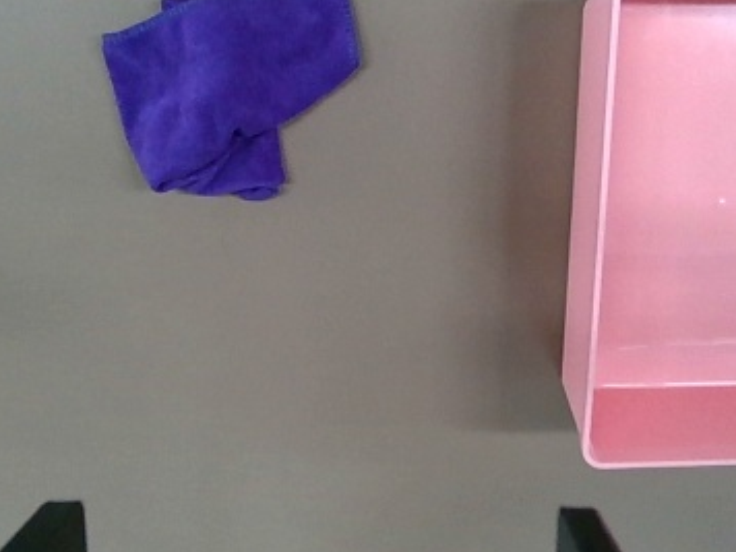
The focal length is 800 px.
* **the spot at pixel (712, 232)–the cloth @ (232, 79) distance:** 37 centimeters.
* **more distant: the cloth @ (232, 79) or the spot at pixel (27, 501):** The spot at pixel (27, 501).
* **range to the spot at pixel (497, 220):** 60 centimeters.
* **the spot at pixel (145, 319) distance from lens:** 62 centimeters.
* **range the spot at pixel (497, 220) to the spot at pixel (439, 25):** 15 centimeters.
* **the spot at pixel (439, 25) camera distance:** 55 centimeters.
